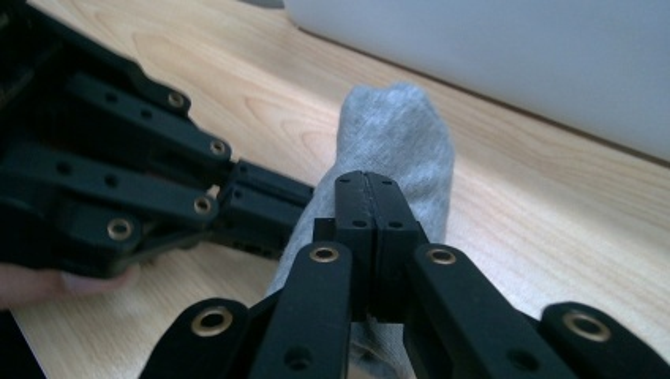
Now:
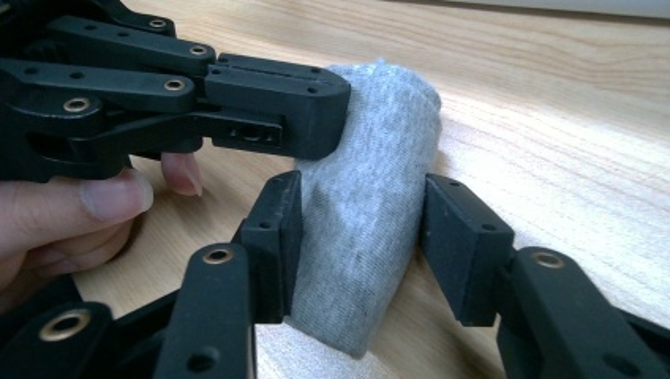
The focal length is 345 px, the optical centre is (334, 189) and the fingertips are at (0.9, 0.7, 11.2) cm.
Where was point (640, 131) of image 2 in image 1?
[570, 214]
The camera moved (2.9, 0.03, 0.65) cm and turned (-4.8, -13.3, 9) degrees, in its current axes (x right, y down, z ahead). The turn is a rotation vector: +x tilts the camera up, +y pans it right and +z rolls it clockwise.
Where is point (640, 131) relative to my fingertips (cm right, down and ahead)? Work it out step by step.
In image 1: (570, 214)
Lens distortion: small
Corrected for the turn = (570, 214) rotated by (4.8, 13.3, -9) degrees = (712, 134)
Parallax in x = 712 - 640 = 72 px
Pixels from centre = 712 - 334 = 378 px
Depth = (focal length * move right - pixels from centre * move ahead) / parallax = (345 * 2.9 - 378 * 0.65) / 72 = (1000.5 - 245.7) / 72 = 754.8 / 72 = 10.5 cm
Right of the camera = (x - centre x) * depth / focal length = (640 - 334) * 10.5 / 345 = 9.3 cm
Down from the camera = (y - centre y) * depth / focal length = (131 - 189) * 10.5 / 345 = -1.8 cm
From the fingertips = (right, down, depth) - fingertips = (9.3, -1.8, 10.5) - (0.9, 0.7, 11.2) = (8.4, -2.5, -0.7) cm
Is that point where the fingertips would close? no
